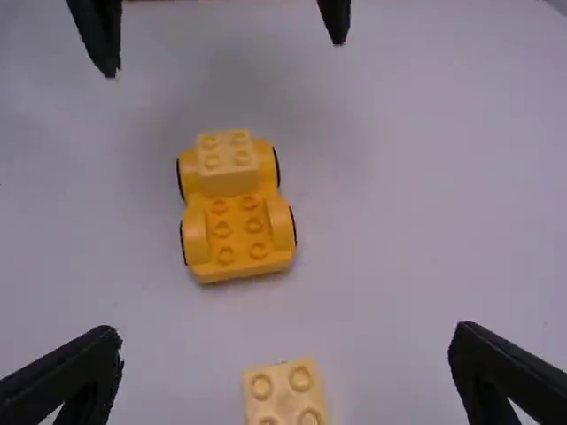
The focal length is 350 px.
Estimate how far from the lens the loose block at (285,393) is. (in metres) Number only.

0.137

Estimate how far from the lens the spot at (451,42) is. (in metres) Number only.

0.370

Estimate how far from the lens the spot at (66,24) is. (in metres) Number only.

0.362

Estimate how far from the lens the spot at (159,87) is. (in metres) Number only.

0.300

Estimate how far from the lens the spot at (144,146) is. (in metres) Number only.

0.253

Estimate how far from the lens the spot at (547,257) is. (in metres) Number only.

0.206

